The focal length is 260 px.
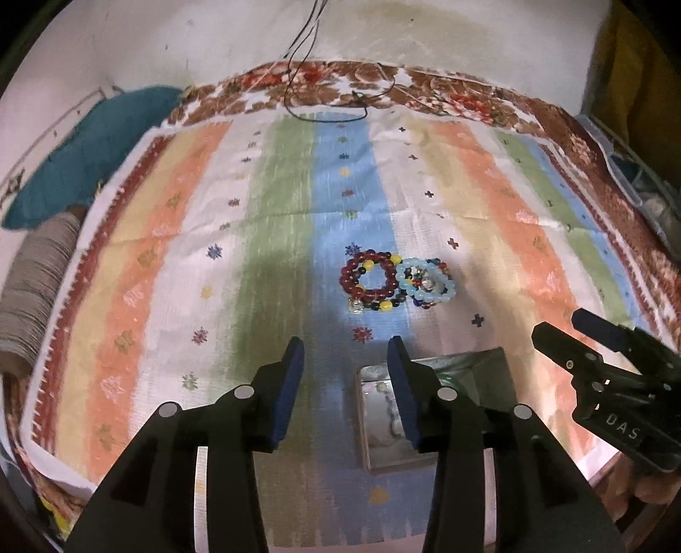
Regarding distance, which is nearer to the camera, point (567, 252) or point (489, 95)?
point (567, 252)

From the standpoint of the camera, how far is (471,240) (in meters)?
0.349

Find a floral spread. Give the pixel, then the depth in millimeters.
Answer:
(443,92), 635 millimeters

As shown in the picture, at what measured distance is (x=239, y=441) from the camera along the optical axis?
0.055 m

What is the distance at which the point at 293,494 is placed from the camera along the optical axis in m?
0.178

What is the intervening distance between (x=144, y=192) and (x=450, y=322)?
60.1cm

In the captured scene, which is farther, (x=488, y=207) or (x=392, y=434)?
(x=488, y=207)

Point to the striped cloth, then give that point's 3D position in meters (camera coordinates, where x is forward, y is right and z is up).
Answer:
(179,264), at (0.309, -0.228, 0.023)

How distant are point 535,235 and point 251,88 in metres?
0.862

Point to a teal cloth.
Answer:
(90, 153)

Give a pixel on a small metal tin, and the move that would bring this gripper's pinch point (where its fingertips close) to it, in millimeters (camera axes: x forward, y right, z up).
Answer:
[485,374], offset (79, 133, -53)

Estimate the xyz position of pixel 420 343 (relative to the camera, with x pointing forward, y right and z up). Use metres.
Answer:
(0.274, 0.083, -0.068)

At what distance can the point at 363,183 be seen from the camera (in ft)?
1.345

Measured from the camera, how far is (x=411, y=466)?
19.8 centimetres

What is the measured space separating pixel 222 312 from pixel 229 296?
0.88 inches

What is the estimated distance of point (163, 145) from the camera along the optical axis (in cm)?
50.2

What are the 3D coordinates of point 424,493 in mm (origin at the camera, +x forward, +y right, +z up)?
(179, 76, -202)

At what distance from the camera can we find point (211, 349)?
9.96 inches

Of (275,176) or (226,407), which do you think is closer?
(226,407)

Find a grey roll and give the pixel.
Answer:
(34,294)

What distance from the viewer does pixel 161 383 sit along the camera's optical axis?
0.223 metres

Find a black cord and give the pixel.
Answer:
[322, 121]

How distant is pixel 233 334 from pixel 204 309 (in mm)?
54
